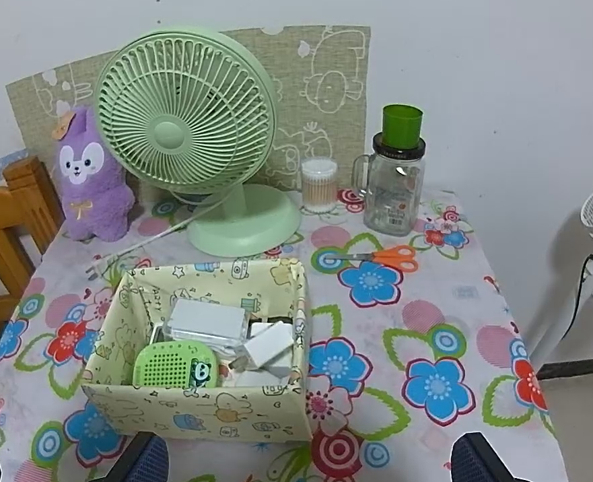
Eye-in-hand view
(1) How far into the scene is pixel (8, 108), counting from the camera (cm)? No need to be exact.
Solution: Pixel (8, 108) sits about 58 cm away.
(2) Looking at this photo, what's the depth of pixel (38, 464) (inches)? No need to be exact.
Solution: Pixel (38, 464) sits about 13 in away.
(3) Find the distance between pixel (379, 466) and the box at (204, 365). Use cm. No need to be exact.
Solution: Best guess: 19 cm.
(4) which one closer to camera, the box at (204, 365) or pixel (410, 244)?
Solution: the box at (204, 365)
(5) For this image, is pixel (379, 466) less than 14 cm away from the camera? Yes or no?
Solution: No.
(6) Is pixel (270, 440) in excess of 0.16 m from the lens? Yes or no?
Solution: Yes.
